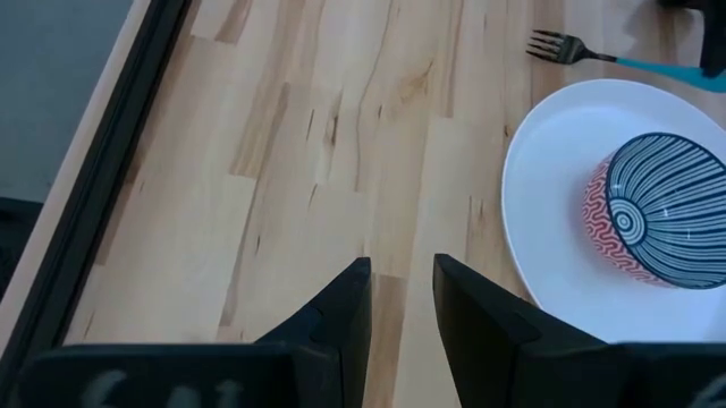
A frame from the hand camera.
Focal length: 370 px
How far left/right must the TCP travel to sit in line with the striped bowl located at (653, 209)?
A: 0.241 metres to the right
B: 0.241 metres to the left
A: 0.241 metres to the right
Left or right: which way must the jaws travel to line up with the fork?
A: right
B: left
A: right
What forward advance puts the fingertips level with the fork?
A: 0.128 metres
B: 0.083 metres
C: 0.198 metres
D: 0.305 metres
D: 0.305 metres
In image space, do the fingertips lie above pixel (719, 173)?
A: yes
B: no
B: no
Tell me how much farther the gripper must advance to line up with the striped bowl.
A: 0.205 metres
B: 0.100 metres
A: 0.205 metres
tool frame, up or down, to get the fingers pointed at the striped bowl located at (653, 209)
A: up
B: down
B: down
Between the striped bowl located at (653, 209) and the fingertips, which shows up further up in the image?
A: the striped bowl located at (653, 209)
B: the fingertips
A: the striped bowl located at (653, 209)
